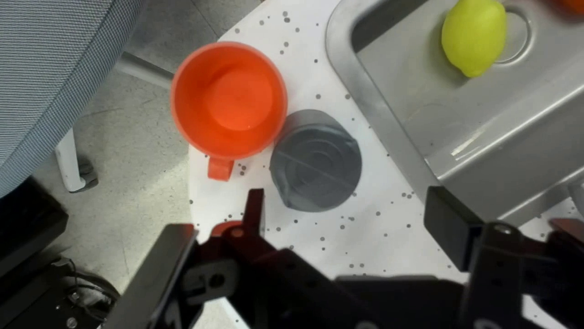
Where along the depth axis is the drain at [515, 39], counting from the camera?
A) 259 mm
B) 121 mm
A
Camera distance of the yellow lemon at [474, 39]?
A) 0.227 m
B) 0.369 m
A
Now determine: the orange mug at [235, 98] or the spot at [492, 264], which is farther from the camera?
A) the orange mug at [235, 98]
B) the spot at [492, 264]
A
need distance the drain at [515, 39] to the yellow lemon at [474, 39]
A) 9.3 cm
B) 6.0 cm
B
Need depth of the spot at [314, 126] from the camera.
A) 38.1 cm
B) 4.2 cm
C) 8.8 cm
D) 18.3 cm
D
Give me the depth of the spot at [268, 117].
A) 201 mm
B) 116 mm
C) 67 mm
A
